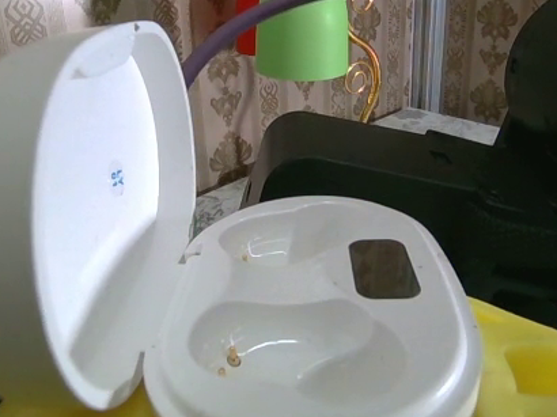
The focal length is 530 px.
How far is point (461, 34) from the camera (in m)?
0.889
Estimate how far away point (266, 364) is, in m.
0.061
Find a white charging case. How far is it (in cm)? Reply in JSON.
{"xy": [268, 344], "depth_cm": 6.4}
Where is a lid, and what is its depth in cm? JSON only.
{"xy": [48, 317], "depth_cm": 4.3}
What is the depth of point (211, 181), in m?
0.659
